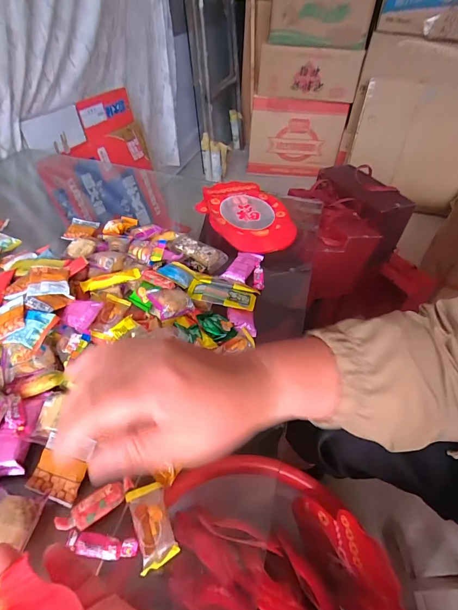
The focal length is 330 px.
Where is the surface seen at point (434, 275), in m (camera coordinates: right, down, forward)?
(0.652, -0.094, 1.051)

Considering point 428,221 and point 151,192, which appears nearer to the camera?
point 151,192

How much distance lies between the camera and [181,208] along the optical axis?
1440 mm

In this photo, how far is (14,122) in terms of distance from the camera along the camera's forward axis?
0.804 m

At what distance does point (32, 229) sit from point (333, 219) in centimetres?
80.8

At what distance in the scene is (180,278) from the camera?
1.570 ft

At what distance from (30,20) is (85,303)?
820mm

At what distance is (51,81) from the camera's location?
0.895m

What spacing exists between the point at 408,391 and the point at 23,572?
0.283 metres

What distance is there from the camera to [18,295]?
430 mm

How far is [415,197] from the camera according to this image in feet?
5.689

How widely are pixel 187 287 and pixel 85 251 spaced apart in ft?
0.574

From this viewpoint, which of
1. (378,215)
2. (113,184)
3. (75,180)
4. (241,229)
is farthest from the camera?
(113,184)

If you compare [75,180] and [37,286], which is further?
[75,180]

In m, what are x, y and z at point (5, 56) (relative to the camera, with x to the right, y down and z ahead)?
(-0.504, -0.562, 0.750)

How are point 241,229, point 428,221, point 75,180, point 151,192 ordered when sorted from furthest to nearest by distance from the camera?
point 428,221, point 151,192, point 75,180, point 241,229

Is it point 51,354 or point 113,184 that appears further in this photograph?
point 113,184

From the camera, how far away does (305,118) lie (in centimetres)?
152.1

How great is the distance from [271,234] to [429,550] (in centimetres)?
73.6

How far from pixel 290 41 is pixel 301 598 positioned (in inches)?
57.51

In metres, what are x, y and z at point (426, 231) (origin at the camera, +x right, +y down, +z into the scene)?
(0.915, -0.341, 1.537)

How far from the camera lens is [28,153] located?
0.865 metres

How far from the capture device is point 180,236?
0.583 m
